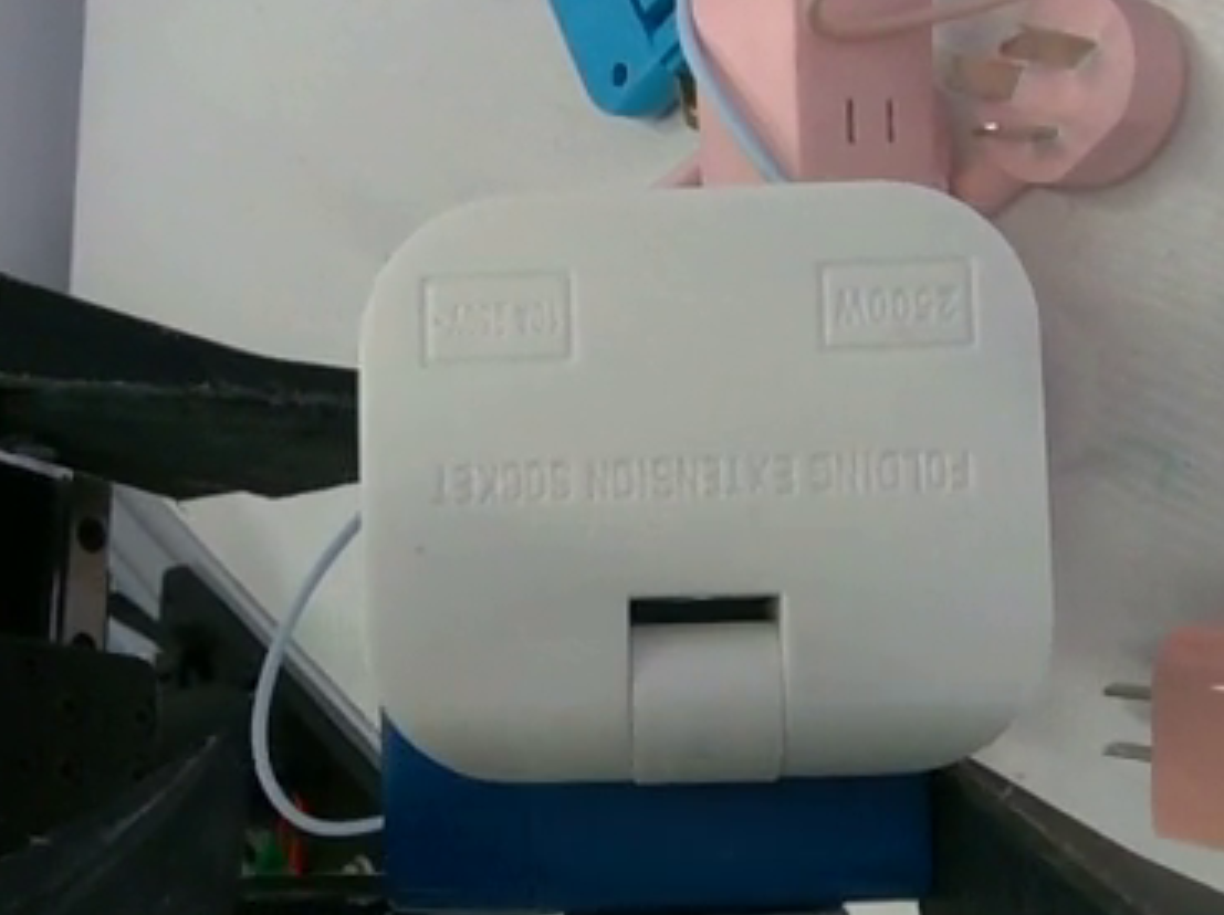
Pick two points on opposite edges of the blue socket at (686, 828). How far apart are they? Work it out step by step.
Real size ≈ 5.7 cm
Endpoints: (386, 816), (929, 838)
Size in the image = √((929 - 386)² + (838 - 816)²) = 543 px
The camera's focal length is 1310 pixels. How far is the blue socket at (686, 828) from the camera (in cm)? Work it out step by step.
Depth = focal length × real size / size in the image = 1310 × 5.7 / 543 = 13.8 cm
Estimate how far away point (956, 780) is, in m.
0.13
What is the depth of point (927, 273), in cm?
12.2
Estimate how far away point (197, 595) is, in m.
0.59
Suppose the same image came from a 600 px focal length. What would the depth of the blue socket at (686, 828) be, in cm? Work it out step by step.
Depth = focal length × real size / size in the image = 600 × 5.7 / 543 = 6.3 cm
